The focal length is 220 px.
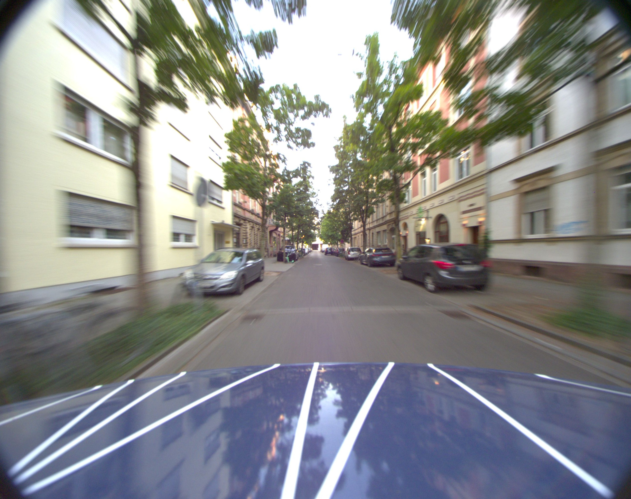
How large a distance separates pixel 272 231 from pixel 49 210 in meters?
27.6

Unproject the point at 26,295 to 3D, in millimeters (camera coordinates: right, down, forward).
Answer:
(-6662, 991, 5084)

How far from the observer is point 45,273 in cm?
543

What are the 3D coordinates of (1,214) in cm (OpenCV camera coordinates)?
(-668, -80, 469)

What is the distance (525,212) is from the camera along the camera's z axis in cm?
894

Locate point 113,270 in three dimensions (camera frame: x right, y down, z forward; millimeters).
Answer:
(-6642, 609, 7251)

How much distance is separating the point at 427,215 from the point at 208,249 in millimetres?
15443

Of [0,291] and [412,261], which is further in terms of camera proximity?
[412,261]

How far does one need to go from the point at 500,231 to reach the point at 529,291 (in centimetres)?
381

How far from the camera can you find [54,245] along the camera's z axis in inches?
222

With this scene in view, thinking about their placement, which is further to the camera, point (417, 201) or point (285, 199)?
point (417, 201)

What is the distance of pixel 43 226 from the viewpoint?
17.8 feet

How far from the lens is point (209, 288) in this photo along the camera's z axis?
621 cm

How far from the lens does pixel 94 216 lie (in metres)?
6.75

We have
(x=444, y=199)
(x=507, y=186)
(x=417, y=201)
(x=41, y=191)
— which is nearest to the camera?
(x=41, y=191)

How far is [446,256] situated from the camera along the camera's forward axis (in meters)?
6.60

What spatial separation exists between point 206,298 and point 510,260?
39.0 feet

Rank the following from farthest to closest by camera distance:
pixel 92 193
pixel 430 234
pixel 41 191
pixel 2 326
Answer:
pixel 430 234 → pixel 92 193 → pixel 41 191 → pixel 2 326

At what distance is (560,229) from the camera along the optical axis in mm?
7528

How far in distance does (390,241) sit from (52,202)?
24.6 m

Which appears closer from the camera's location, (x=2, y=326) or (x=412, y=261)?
(x=2, y=326)

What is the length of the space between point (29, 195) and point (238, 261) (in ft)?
18.7

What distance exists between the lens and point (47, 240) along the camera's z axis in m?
5.49
